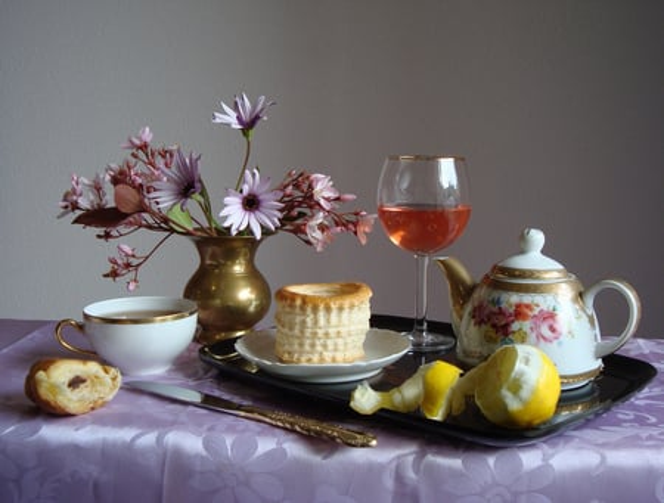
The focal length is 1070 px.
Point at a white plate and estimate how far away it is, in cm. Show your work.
Pixel: (325, 372)
Opposite edges: (242, 356), (409, 348)
Span in the image = sqrt((409 - 242)^2 + (356 - 348)^2) = 167 px
Physical span: about 14.4 cm
Depth = focal length * physical span / span in the image = 1070 * 14.4 / 167 = 92.3 cm
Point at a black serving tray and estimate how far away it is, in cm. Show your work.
Pixel: (469, 421)
Opposite edges: (199, 354), (633, 394)
Span in the image = sqrt((633 - 199)^2 + (394 - 354)^2) = 436 px
Physical span: about 34.6 cm
Depth = focal length * physical span / span in the image = 1070 * 34.6 / 436 = 84.9 cm
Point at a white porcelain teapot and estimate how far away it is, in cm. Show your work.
Pixel: (534, 311)
Opposite edges: (450, 291), (630, 335)
Span in the image = sqrt((630 - 450)^2 + (335 - 291)^2) = 185 px
Physical span: about 15.1 cm
Depth = focal length * physical span / span in the image = 1070 * 15.1 / 185 = 87.3 cm
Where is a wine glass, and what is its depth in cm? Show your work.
Pixel: (424, 221)
Opposite edges: (422, 155), (427, 350)
Span in the image = sqrt((427 - 422)^2 + (350 - 155)^2) = 195 px
Physical span: about 19.1 cm
Depth = focal length * physical span / span in the image = 1070 * 19.1 / 195 = 104.8 cm
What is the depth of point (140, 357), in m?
0.904
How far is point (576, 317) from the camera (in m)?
0.863
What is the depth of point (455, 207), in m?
1.054
